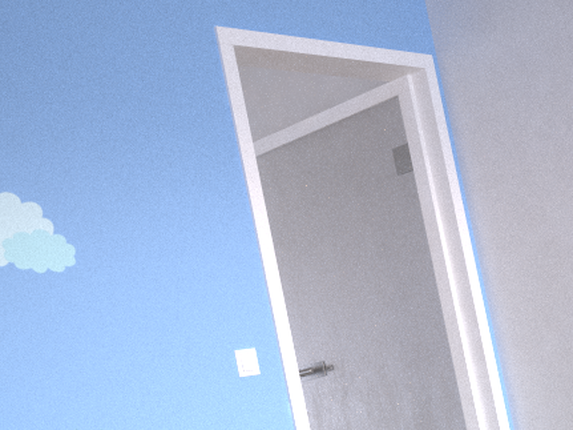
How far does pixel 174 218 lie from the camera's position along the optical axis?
3448mm

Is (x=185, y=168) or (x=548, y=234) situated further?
(x=548, y=234)

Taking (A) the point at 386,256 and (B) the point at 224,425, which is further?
(A) the point at 386,256

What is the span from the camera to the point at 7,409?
2.93 metres

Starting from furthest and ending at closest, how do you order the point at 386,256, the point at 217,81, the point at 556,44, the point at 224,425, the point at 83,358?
1. the point at 386,256
2. the point at 556,44
3. the point at 217,81
4. the point at 224,425
5. the point at 83,358

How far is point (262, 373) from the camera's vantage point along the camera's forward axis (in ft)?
11.5

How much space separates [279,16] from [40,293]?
1.37 m

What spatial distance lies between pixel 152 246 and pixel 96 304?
27cm

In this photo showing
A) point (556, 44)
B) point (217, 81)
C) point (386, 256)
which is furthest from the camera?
point (386, 256)

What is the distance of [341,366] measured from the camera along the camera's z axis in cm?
467

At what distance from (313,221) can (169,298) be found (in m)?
1.50

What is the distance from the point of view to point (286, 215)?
487cm

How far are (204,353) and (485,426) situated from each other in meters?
1.32

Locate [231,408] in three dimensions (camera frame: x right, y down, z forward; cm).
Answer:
(-16, 56, 339)

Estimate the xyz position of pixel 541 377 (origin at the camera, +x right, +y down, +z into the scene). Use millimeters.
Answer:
(914, 576, 4138)

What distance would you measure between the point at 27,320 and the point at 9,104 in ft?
1.88

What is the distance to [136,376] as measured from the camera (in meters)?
3.21

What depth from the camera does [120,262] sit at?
10.8 ft

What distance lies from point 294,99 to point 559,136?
1.34 m

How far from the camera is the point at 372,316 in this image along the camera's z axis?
15.0 feet

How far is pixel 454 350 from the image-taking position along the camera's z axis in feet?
14.0

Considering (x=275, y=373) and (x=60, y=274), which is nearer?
(x=60, y=274)

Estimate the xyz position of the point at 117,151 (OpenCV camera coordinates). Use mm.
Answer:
(-469, -172, 3381)
